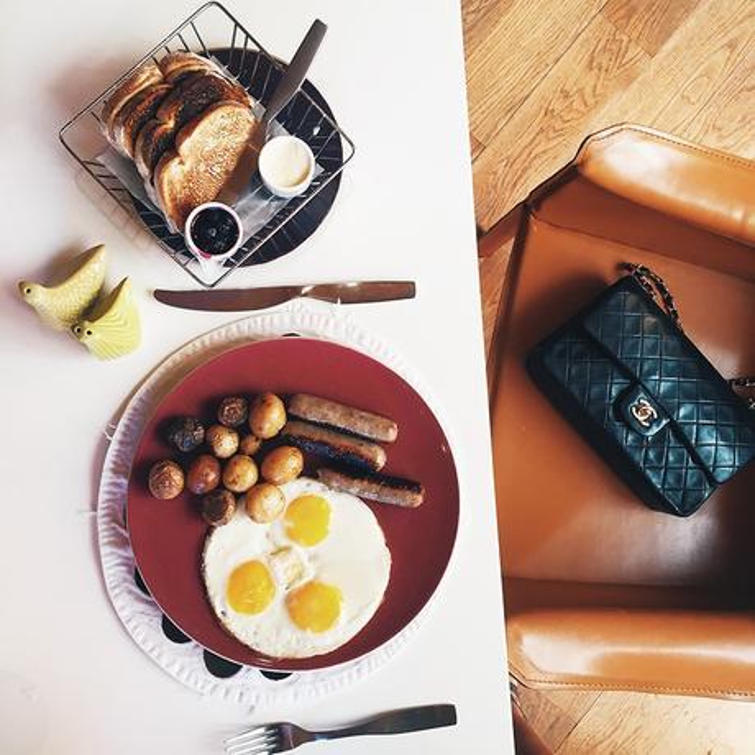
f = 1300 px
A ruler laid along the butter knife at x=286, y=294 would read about 21.3 centimetres.
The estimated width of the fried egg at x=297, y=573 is 14.9 centimetres.
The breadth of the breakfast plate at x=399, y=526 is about 26.6 centimetres.
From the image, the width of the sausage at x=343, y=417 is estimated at 1.9 centimetres.
